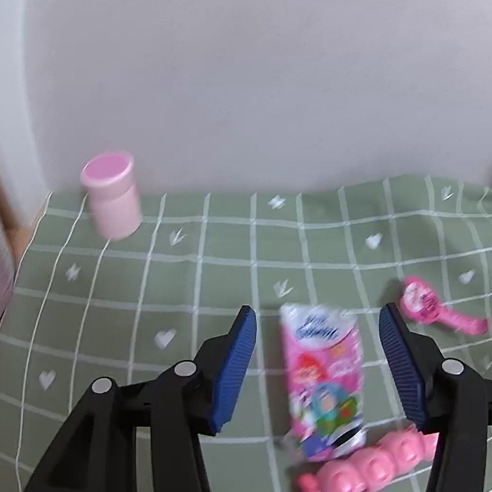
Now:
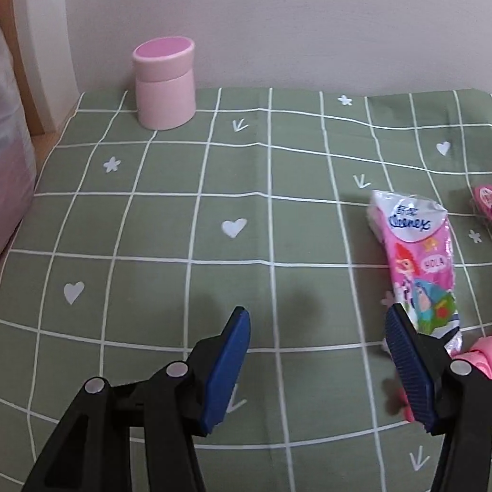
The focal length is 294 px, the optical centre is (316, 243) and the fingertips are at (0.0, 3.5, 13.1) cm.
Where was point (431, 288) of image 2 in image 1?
[337, 391]
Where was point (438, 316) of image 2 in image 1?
[341, 416]
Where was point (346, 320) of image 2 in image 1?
[255, 418]
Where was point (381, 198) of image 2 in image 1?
[286, 314]
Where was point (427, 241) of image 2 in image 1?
[336, 348]
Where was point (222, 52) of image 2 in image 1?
[163, 162]
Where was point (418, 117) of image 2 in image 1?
[349, 212]
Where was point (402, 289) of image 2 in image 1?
[298, 397]
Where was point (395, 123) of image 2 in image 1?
[326, 220]
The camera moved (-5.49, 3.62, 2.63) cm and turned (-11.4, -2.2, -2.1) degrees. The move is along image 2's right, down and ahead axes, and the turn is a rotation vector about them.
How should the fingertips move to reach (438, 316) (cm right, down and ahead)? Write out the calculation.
Match in image 1: (341, 416)
Lens distortion: too large to triangulate
Depth ≈ 16.4 cm
Right of the camera ≈ 7.4 cm
Down from the camera ≈ 4.4 cm
From the fingertips = (right, down, depth) − fingertips = (7.4, 4.4, 16.4) − (0.0, 3.5, 13.1) = (7.4, 0.9, 3.3) cm
Is that point where the fingertips would close? no
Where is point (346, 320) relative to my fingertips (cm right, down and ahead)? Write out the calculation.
Match in image 1: (255, 418)
Lens distortion: too large to triangulate
Depth ≈ 16.4 cm
Right of the camera ≈ 1.8 cm
Down from the camera ≈ 4.4 cm
From the fingertips = (right, down, depth) − fingertips = (1.8, 4.4, 16.4) − (0.0, 3.5, 13.1) = (1.8, 0.9, 3.3) cm
Is that point where the fingertips would close? no
